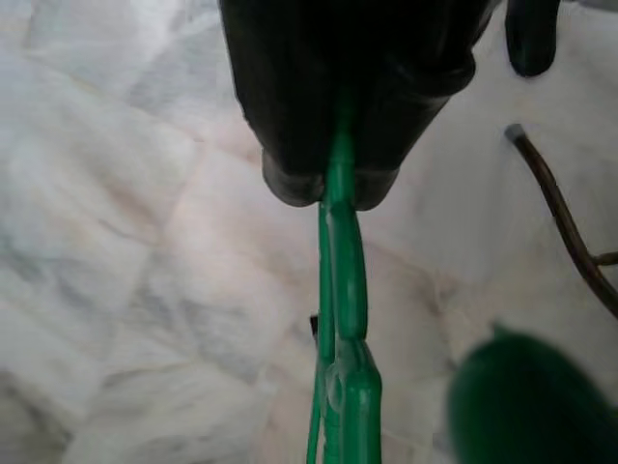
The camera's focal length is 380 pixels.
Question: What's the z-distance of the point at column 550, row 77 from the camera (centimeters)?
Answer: Approximately 58.9 cm

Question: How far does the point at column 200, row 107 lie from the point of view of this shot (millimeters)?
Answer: Approximately 613 mm

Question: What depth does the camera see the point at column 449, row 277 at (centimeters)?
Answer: Approximately 64.7 cm

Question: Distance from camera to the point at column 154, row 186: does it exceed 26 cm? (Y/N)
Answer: Y

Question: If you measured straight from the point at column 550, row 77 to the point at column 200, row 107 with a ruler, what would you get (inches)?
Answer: Approximately 21.6 in

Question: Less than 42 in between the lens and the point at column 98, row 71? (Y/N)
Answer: Y

